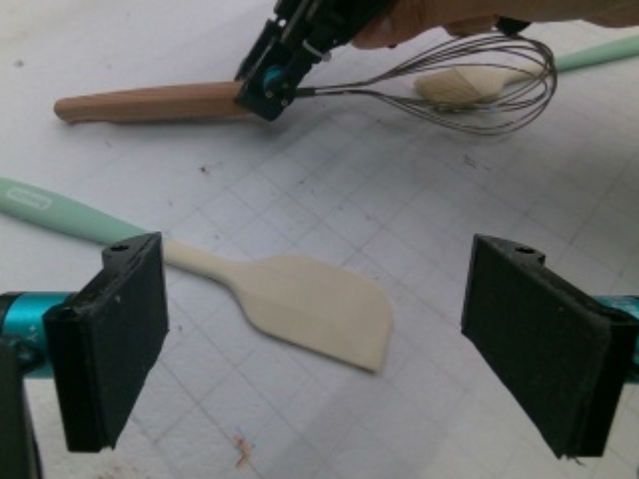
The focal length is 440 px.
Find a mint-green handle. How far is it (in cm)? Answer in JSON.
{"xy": [36, 204], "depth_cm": 20.7}
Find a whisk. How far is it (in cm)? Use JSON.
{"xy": [200, 100], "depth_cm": 23.1}
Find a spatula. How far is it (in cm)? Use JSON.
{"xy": [318, 306], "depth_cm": 18.7}
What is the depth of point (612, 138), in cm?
25.3
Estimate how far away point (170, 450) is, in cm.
15.6
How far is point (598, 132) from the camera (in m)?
0.255
